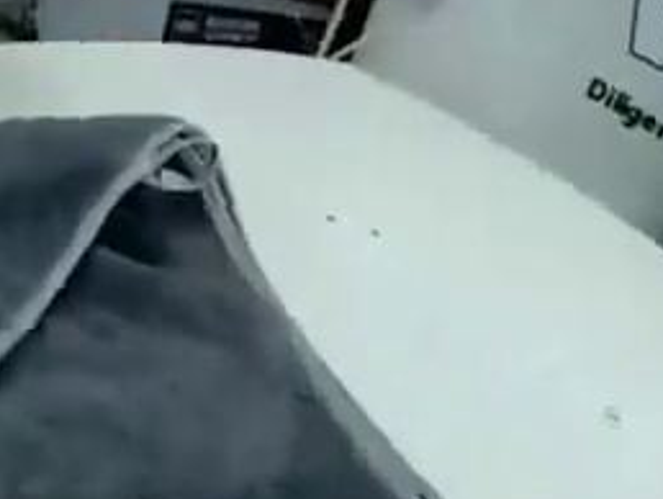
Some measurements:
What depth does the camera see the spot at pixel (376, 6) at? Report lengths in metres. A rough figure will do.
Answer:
I'd say 2.56 metres.
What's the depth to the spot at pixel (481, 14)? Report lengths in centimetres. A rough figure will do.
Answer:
Approximately 236 centimetres.
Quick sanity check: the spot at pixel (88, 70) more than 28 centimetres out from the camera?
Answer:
yes
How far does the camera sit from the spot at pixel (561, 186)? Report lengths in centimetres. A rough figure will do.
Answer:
Around 77 centimetres.
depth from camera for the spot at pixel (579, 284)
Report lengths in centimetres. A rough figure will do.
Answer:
Somewhere near 44 centimetres.
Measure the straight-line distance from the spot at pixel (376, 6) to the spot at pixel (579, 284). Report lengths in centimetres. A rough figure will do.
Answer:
It comes to 247 centimetres.
